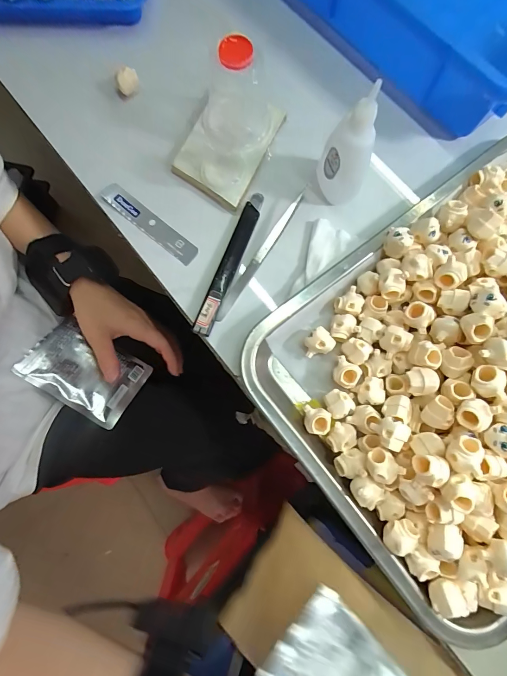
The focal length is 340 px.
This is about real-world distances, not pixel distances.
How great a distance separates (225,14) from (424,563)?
49.1 centimetres

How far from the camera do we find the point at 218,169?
0.953ft

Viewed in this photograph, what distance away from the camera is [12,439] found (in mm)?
376

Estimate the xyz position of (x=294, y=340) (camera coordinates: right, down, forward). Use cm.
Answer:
(3.3, 0.2, 27.4)

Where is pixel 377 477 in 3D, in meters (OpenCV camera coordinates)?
(0.082, 0.093, 0.226)

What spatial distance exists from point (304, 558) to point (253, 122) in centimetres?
39.4

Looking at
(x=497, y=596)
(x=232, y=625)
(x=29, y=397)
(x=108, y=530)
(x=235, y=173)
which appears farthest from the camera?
(x=108, y=530)

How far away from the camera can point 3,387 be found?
1.227 ft

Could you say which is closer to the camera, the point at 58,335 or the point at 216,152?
the point at 216,152

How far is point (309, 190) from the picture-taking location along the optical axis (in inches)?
11.70

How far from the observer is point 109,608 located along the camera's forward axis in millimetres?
300

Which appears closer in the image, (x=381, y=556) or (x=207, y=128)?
(x=381, y=556)

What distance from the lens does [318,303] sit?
26.9cm

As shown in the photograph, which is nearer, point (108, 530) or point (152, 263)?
point (152, 263)

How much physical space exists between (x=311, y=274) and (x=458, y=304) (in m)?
0.109

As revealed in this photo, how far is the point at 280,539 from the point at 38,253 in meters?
0.376

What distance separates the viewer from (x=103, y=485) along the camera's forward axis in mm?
959

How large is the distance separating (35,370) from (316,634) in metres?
0.381

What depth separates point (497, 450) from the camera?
21.4 centimetres

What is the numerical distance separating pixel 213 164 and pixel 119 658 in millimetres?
408

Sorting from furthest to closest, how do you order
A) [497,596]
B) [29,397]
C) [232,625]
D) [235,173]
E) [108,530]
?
[108,530], [29,397], [232,625], [235,173], [497,596]

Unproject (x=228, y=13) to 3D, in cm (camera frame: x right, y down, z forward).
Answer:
(-2.4, -31.2, 32.6)

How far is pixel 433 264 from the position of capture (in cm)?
25.8
